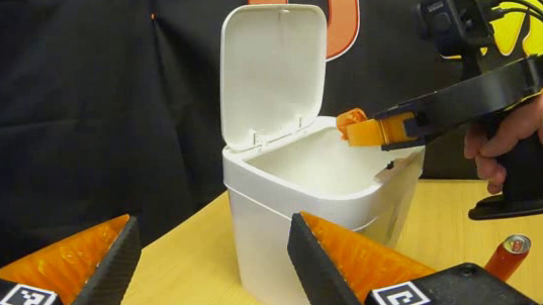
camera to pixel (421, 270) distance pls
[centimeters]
Depth: 10.5 centimeters.
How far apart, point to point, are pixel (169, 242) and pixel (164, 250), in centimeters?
approx 2.7 centimeters
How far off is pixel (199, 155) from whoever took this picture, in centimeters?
About 94.6 centimeters from the camera.
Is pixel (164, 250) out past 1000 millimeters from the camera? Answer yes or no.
no
